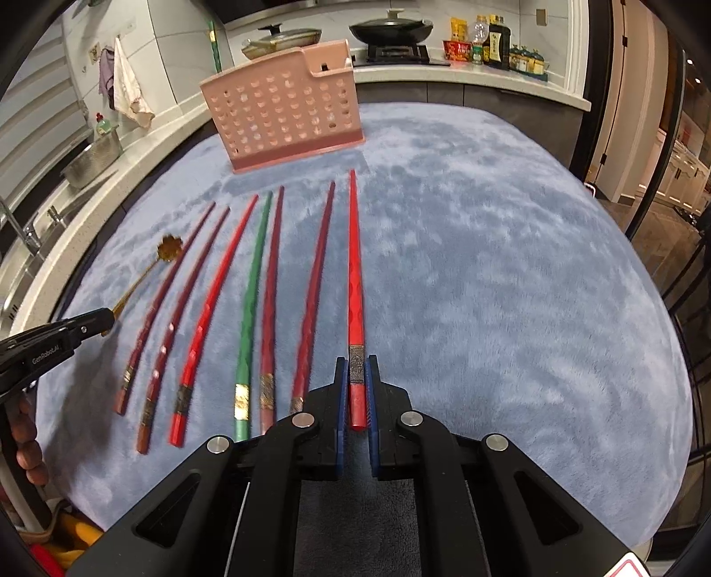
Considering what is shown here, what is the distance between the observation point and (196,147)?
1.652 feet

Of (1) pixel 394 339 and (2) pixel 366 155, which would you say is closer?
(1) pixel 394 339

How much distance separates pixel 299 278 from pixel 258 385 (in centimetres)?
7.7

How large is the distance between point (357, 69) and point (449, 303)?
84.1 centimetres

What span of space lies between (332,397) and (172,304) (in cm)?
18.1

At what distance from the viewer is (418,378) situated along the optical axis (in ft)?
0.442

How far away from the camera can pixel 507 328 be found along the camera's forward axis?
142 mm

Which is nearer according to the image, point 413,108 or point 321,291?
point 321,291

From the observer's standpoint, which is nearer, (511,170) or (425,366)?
(425,366)

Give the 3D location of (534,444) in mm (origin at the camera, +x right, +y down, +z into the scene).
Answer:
(88, 73, 102)

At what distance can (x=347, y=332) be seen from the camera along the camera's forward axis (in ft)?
0.515

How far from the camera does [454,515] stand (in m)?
0.039

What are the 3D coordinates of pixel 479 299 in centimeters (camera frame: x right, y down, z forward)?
(7.4, 0.1, 15.6)

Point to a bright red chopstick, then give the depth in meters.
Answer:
(355, 266), 0.181 meters

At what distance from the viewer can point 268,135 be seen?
0.945 feet

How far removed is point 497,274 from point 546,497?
147 millimetres

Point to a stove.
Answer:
(397,55)

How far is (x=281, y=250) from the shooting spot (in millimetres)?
207

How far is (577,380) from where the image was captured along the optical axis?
114 mm
